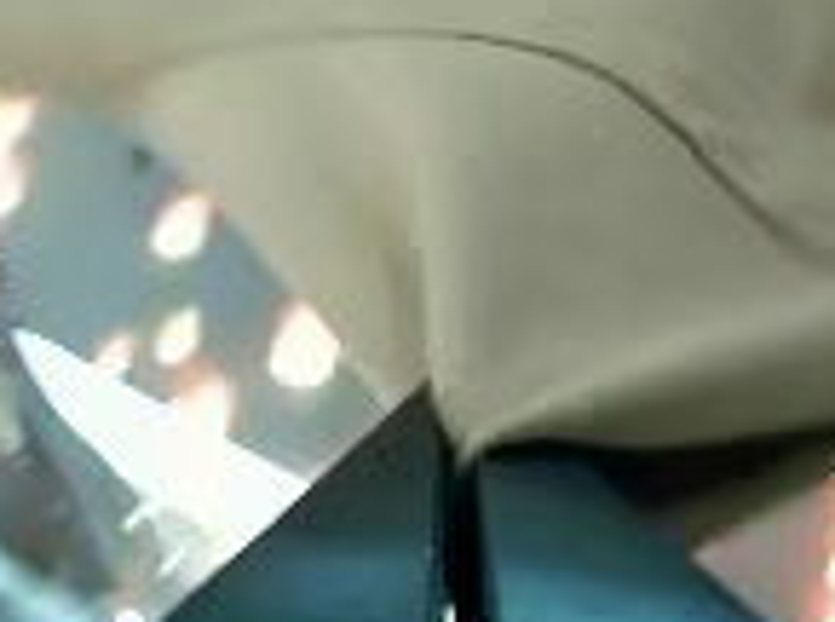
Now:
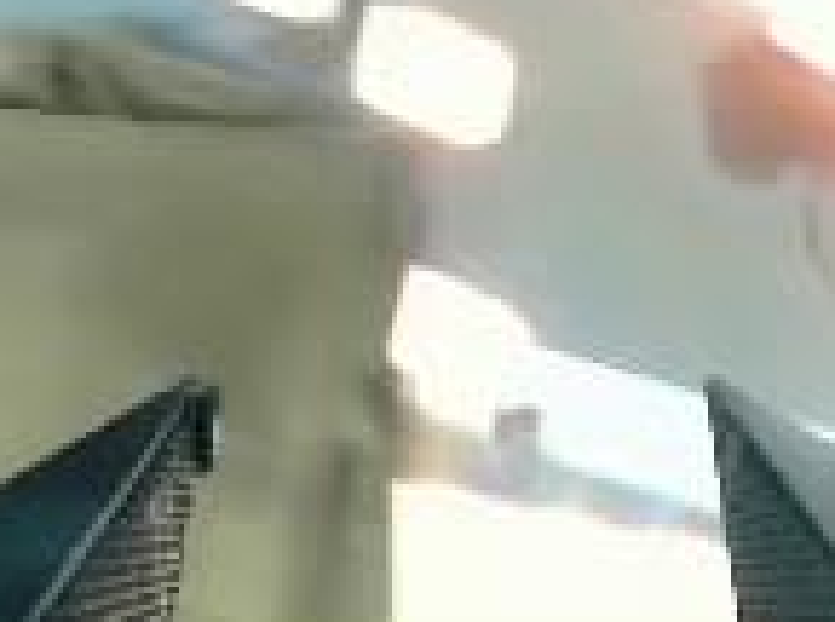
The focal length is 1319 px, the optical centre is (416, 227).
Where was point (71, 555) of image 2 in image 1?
on the gripper
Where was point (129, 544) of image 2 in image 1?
on the gripper
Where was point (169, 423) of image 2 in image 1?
on the gripper
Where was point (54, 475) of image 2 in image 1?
on the gripper
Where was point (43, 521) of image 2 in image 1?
on the gripper
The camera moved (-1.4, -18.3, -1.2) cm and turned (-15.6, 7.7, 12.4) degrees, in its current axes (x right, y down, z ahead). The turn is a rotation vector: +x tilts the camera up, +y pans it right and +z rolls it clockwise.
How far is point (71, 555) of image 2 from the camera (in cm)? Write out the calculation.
In image 1: it moves with the camera, so can't triangulate
Estimated depth ~ 11.9 cm
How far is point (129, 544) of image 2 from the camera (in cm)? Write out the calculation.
In image 1: it moves with the camera, so can't triangulate
Estimated depth ~ 13.6 cm
